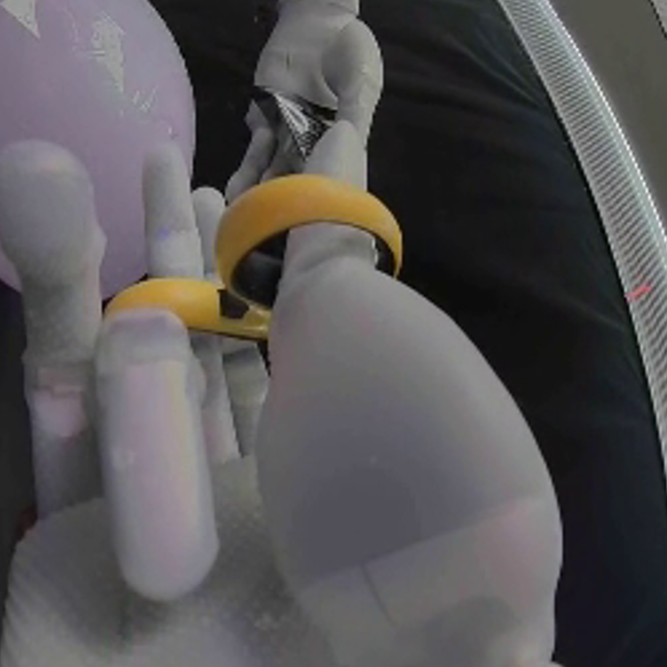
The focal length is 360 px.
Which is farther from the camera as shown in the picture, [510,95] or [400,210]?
[510,95]

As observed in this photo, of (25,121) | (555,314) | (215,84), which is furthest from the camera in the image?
(555,314)

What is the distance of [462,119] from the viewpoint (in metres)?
1.109

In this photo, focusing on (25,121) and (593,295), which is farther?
(593,295)

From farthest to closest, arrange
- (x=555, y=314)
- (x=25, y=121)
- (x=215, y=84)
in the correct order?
(x=555, y=314) > (x=215, y=84) > (x=25, y=121)

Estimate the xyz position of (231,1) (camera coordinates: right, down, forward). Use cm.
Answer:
(-32.0, -84.7, 91.7)

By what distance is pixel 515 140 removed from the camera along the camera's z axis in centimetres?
117.3

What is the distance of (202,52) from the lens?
32.98 inches

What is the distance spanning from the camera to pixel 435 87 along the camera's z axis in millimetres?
1105

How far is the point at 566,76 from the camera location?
1213 millimetres

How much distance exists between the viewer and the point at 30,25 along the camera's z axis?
8.9cm

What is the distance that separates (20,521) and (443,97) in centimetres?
134.2

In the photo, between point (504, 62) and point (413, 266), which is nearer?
point (413, 266)

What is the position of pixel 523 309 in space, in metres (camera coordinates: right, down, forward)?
(0.574, -0.046, 1.008)

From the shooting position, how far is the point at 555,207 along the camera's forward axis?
1.153m

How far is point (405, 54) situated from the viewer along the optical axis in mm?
1099

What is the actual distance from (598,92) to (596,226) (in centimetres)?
44.4

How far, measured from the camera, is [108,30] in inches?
4.62

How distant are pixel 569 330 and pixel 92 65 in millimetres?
1272

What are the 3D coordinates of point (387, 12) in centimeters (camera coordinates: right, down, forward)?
(22.0, -96.6, 113.3)

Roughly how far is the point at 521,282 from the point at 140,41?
3.662 ft

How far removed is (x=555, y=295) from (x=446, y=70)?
0.749 meters

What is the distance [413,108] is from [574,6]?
94.8 cm
